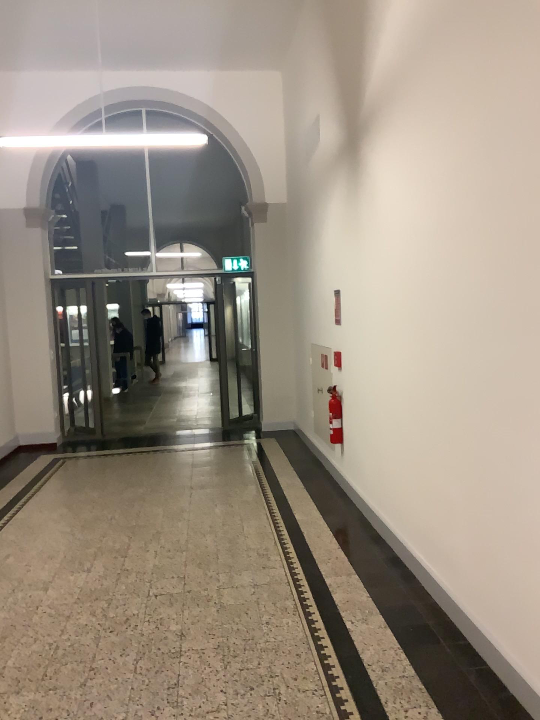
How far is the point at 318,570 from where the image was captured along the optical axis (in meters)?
3.57

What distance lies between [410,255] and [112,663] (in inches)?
100

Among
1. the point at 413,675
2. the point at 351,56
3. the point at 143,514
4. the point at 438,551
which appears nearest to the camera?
the point at 413,675

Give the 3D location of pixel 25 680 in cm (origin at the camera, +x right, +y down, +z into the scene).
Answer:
(-106, 143, 263)

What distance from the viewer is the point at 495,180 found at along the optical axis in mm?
2348

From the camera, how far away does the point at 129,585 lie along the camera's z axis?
350 centimetres

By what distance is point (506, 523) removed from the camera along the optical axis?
7.92ft

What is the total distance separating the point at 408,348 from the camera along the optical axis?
11.5 ft

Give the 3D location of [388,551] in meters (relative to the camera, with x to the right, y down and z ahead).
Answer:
(0.76, 1.27, 3.84)

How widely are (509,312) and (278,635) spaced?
1840mm

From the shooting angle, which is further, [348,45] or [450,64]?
[348,45]

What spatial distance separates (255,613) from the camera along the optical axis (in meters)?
3.11

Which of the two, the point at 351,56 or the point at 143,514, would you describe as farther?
the point at 143,514

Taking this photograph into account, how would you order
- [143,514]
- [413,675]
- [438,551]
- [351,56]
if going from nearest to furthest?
[413,675] < [438,551] < [351,56] < [143,514]

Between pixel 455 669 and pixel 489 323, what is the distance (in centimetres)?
147

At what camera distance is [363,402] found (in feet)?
14.8

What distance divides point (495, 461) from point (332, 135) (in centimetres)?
330

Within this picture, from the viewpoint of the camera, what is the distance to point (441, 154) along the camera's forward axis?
9.32 feet

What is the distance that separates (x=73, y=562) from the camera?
3848 mm

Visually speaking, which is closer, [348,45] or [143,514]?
[348,45]

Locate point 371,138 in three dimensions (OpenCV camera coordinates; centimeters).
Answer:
(67, -141, 395)

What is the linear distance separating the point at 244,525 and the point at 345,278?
204 cm

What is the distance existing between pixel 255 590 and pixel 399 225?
7.34 feet
